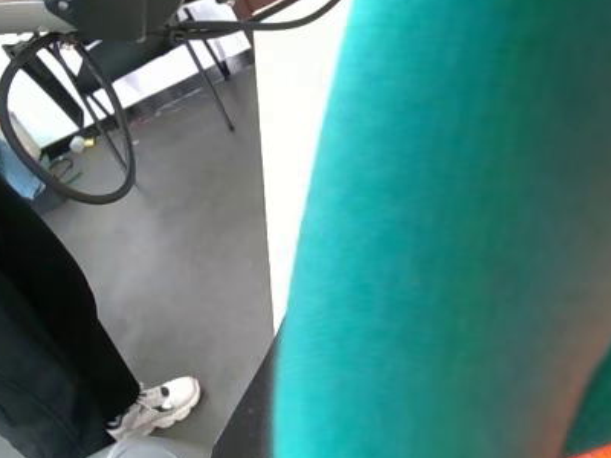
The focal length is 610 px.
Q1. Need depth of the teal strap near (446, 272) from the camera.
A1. 51 millimeters

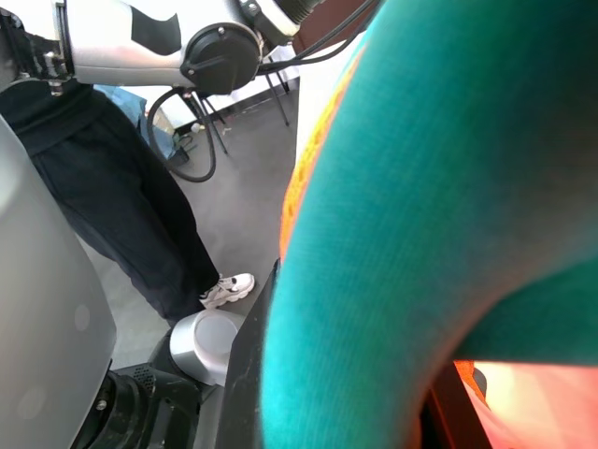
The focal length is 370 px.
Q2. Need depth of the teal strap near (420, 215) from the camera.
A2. 48 millimeters

